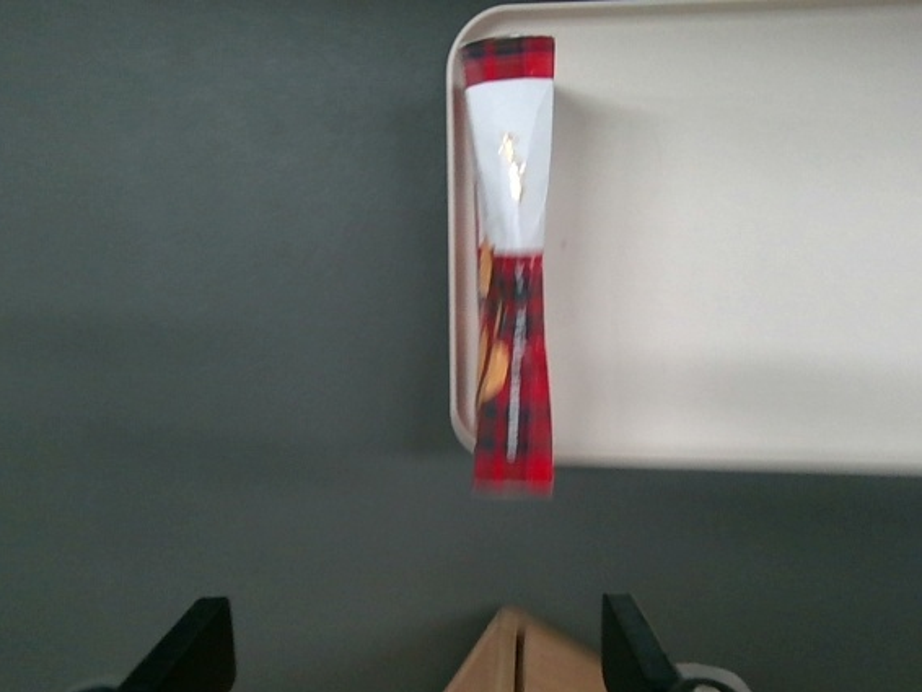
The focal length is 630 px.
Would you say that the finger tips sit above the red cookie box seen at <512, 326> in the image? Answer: no
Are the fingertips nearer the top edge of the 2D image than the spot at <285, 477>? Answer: no
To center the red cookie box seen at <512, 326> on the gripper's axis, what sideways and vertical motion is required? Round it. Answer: 0.04 m to the right, 0.06 m up
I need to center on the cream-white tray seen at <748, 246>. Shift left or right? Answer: right
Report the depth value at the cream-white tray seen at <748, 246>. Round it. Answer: ~0.38 m
